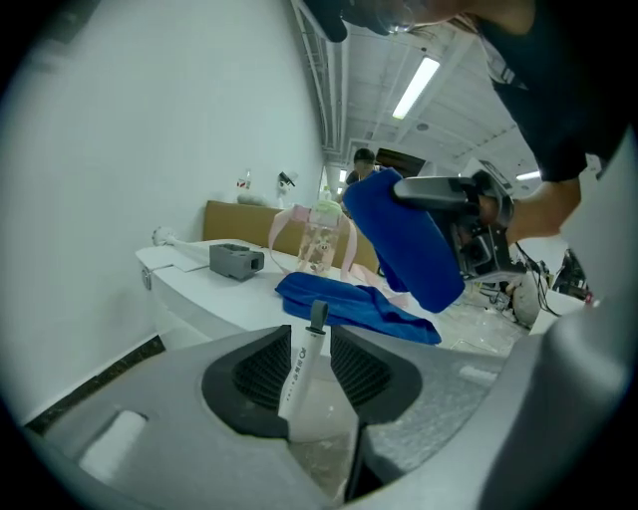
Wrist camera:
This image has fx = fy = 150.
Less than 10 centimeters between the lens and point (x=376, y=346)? Yes.
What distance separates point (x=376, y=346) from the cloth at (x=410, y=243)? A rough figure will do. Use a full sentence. The distance from point (x=376, y=346) to the cloth at (x=410, y=243) is 11 centimeters.
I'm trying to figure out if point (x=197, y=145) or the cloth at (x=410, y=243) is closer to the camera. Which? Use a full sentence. Of point (x=197, y=145) and the cloth at (x=410, y=243), the camera is closer to the cloth at (x=410, y=243).
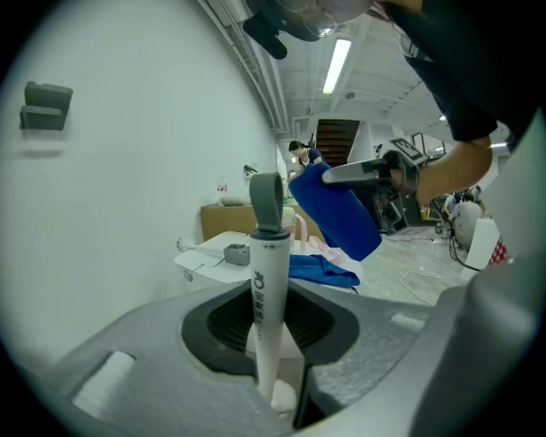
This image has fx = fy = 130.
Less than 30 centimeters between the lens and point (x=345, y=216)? Yes.
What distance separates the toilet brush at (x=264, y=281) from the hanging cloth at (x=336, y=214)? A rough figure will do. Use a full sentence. The distance from the toilet brush at (x=264, y=281) to the hanging cloth at (x=336, y=214) is 14 centimeters.
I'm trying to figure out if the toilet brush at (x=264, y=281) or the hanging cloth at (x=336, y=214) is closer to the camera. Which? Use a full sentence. Of the toilet brush at (x=264, y=281) and the hanging cloth at (x=336, y=214), the camera is closer to the toilet brush.
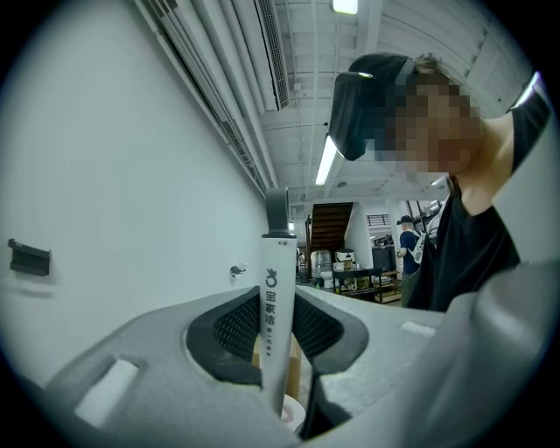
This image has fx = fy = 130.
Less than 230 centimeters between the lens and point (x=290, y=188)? No.
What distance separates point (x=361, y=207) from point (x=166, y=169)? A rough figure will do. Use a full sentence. The distance from point (x=361, y=207) to point (x=166, y=169) is 434 centimeters.
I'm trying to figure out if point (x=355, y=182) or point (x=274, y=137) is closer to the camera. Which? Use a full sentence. Of point (x=355, y=182) and point (x=274, y=137), the camera is closer to point (x=274, y=137).
